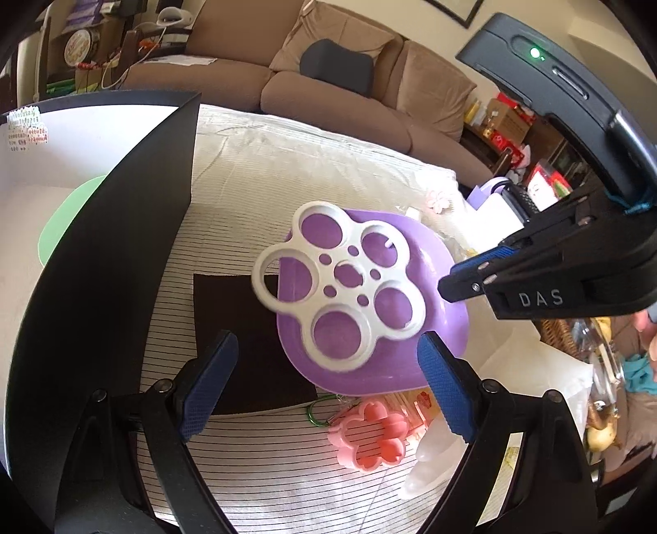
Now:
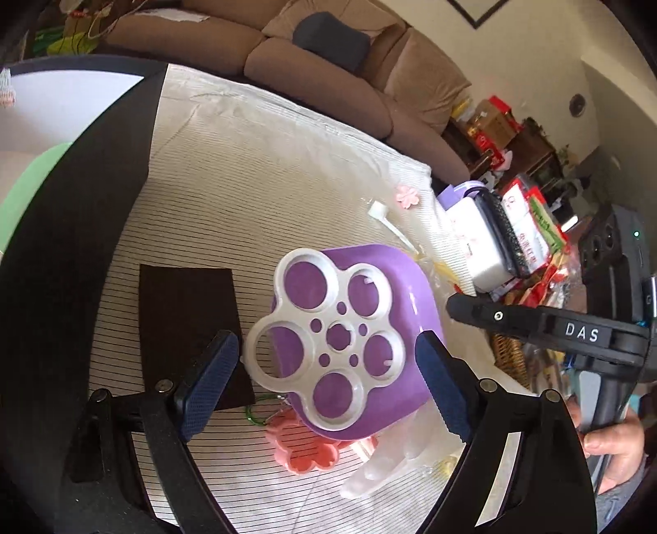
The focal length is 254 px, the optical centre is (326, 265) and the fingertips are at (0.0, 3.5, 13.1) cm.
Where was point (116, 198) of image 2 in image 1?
[162, 216]
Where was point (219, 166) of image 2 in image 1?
[256, 189]
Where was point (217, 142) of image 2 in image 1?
[250, 169]
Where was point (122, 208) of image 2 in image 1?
[169, 226]
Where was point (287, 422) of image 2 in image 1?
[348, 420]
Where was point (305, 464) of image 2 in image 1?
[372, 461]
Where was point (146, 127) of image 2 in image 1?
[186, 151]
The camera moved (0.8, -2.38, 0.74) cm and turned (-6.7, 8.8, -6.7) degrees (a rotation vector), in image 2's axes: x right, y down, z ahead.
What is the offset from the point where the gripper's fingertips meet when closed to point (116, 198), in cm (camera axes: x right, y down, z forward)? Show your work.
In image 1: (162, 216)
Lens distortion: too large to triangulate
Estimated depth ≈ 12.1 cm
Right of the camera ≈ -14.1 cm
Down from the camera ≈ -4.5 cm
From the fingertips = (right, down, depth) - fingertips = (-14.1, -4.5, 12.1) - (0.0, 3.5, 13.1) = (-14.1, -8.0, -1.0) cm
Between the fingers? no
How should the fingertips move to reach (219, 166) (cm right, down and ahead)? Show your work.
In image 1: (256, 189)
Lens distortion: too large to triangulate
Estimated depth ≈ 24.7 cm
Right of the camera ≈ -11.9 cm
Down from the camera ≈ -10.9 cm
From the fingertips = (right, down, depth) - fingertips = (-11.9, -10.9, 24.7) - (0.0, 3.5, 13.1) = (-11.9, -14.4, 11.6) cm
Between the fingers? no
